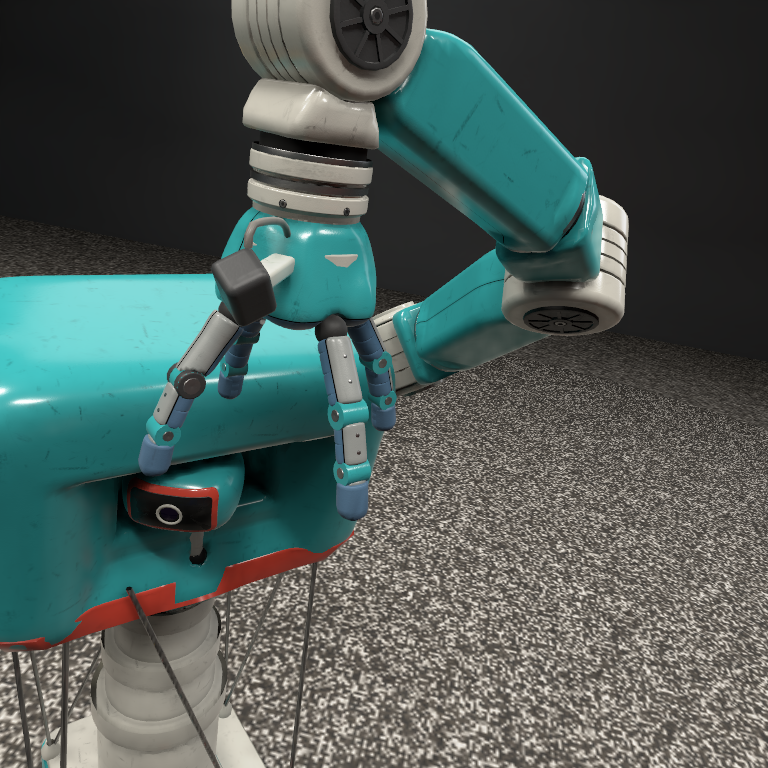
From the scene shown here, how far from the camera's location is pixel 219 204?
5.130 m

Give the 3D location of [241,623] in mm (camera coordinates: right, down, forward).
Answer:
(-370, 622, 1674)

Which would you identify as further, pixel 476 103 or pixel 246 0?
pixel 476 103

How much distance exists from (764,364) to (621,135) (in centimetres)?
201.7

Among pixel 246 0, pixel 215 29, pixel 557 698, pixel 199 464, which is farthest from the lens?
pixel 215 29

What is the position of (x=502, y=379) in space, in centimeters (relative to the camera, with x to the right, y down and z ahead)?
(67.3, -2.6, 366.1)

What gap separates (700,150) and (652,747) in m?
4.175

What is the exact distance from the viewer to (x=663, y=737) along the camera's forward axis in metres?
1.549

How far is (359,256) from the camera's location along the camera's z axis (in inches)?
12.57

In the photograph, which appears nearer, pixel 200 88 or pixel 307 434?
pixel 307 434

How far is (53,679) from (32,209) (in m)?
4.986

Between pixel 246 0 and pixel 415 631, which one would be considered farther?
pixel 415 631

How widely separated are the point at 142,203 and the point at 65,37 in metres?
1.281

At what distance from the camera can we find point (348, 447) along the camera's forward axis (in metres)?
0.310

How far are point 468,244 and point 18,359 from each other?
466.4cm

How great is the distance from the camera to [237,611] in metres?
1.711

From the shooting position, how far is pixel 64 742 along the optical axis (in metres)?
0.667

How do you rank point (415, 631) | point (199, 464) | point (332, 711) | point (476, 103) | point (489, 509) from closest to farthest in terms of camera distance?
point (476, 103) < point (199, 464) < point (332, 711) < point (415, 631) < point (489, 509)

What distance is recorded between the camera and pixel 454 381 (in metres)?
3.514

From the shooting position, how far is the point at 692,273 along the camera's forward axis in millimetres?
4785

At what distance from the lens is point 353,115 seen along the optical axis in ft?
0.939

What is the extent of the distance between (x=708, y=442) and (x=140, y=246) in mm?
4328

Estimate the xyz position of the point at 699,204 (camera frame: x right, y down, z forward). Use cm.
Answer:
(225.6, -128.4, 461.0)
